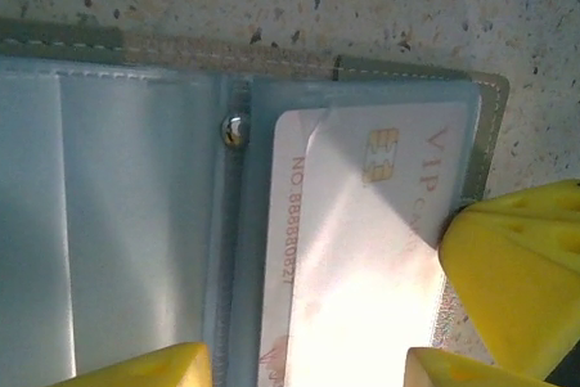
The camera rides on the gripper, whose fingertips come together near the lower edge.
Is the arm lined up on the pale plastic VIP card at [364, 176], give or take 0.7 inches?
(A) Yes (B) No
(B)
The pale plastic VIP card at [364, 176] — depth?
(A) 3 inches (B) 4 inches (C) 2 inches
(B)
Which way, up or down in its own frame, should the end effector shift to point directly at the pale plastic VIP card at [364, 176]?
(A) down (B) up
(B)
